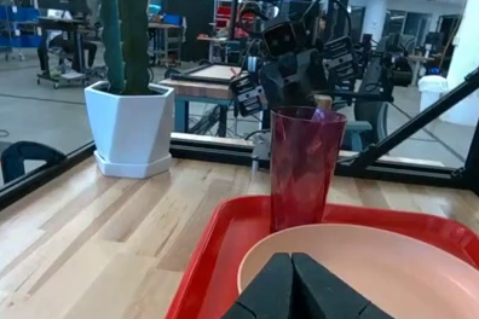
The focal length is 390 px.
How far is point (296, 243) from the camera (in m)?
0.447
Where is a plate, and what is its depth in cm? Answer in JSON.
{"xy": [426, 286], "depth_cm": 41.6}
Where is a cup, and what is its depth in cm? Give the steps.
Pixel: (307, 128)
Opposite edges: (271, 168), (333, 170)
Size in the image = sqrt((333 - 271)^2 + (170 - 168)^2) = 62 px
Actual size: about 7.4 cm
Depth = focal length * actual size / size in the image = 390 * 7.4 / 62 = 46.5 cm
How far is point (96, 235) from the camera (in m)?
0.483
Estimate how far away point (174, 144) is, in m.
0.809
